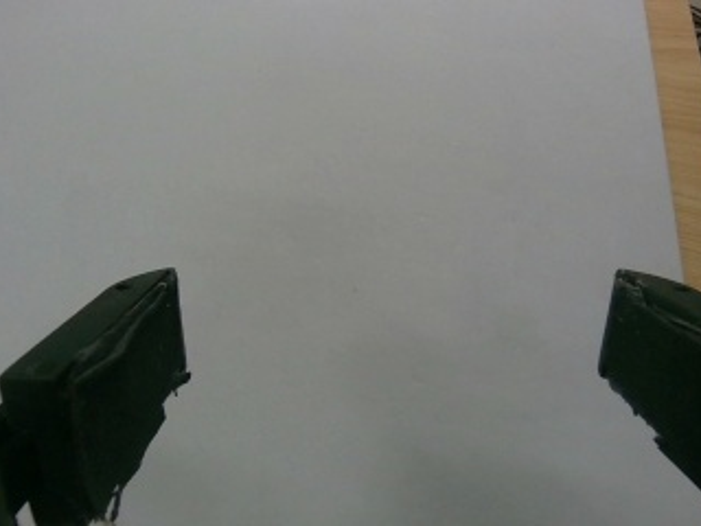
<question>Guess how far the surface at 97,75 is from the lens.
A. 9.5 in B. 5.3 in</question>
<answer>A.</answer>
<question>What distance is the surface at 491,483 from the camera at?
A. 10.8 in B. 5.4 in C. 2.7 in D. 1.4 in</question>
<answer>B.</answer>
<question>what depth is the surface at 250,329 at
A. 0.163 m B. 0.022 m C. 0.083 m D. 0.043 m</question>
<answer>A.</answer>
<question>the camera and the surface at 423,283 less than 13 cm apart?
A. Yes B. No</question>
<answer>B.</answer>
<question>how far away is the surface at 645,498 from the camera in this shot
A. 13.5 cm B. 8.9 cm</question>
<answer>A.</answer>
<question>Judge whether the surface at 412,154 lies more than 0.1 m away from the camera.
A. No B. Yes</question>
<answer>B.</answer>
